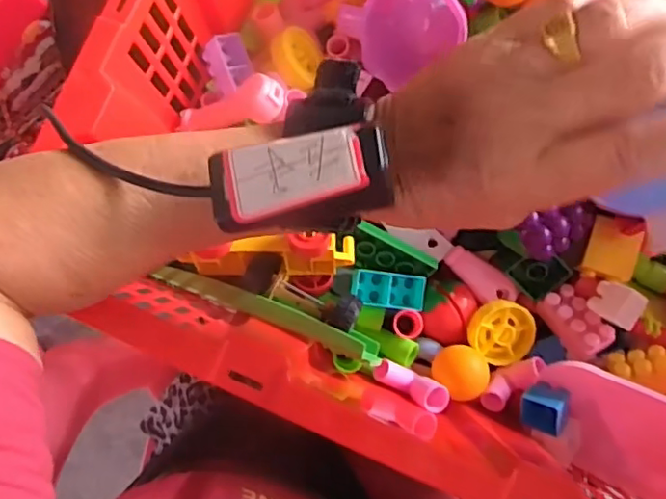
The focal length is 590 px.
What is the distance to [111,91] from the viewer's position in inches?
12.67

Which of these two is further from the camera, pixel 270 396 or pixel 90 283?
pixel 270 396

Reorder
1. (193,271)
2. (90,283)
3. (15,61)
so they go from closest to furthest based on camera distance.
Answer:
1. (90,283)
2. (193,271)
3. (15,61)

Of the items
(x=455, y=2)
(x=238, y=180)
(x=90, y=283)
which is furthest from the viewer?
(x=455, y=2)

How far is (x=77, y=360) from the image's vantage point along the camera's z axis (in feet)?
1.397

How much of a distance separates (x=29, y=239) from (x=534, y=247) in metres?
0.308

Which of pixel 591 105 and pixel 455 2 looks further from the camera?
pixel 455 2

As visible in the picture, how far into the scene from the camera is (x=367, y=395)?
0.400m

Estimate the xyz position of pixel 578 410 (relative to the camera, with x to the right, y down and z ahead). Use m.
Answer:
(0.153, 0.103, 0.400)

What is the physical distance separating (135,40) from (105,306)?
160 millimetres

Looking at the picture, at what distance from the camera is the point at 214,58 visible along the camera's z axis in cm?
41.5

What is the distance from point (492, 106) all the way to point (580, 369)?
22.7 centimetres

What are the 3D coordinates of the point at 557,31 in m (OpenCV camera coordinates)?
(0.075, -0.074, 0.216)

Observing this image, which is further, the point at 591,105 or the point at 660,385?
the point at 660,385

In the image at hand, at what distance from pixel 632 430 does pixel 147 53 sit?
0.378m

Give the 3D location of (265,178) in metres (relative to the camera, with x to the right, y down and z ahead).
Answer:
(-0.026, -0.027, 0.225)

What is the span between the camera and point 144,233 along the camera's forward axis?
26.1cm

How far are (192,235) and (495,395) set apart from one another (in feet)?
0.789

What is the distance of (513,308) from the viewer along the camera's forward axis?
16.86 inches

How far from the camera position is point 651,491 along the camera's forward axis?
15.40 inches

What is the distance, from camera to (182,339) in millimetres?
301

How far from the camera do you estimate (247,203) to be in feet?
0.746

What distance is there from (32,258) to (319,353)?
21.5 centimetres
